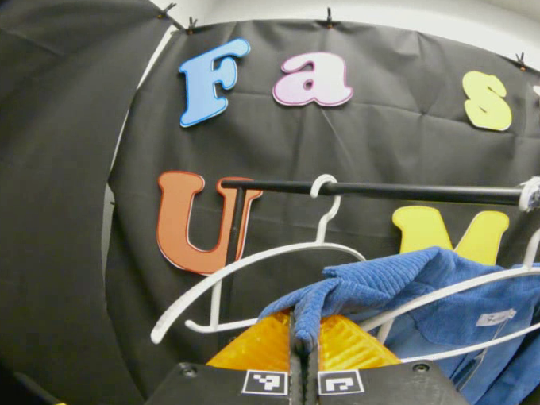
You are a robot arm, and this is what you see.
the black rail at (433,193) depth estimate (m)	0.190
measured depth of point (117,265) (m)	0.678
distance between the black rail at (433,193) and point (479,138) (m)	0.547
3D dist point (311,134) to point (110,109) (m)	0.593
